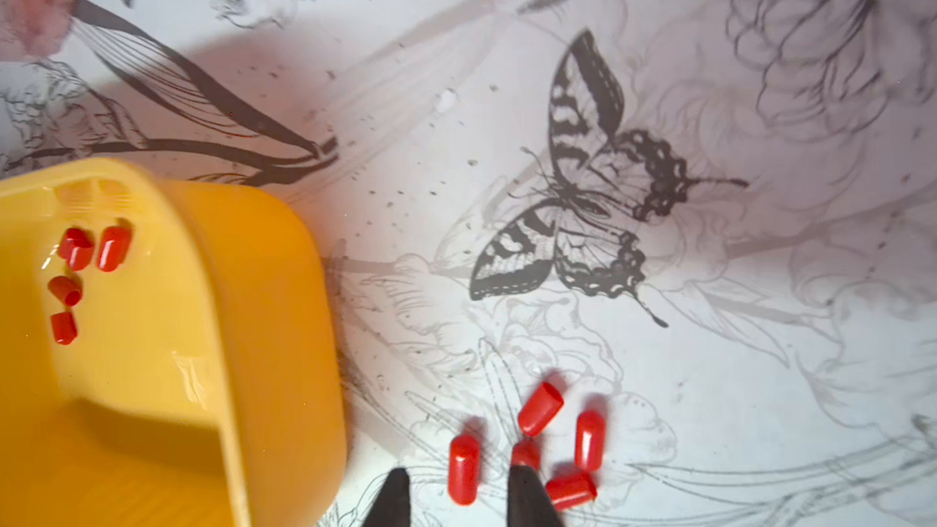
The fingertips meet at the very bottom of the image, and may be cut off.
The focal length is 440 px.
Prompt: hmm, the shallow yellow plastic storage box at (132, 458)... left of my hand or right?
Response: Left

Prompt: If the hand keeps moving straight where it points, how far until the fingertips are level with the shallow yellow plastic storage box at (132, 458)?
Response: About 0.119 meters

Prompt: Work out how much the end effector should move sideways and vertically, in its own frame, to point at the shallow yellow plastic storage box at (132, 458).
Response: Left 0.198 meters; down 0.139 meters

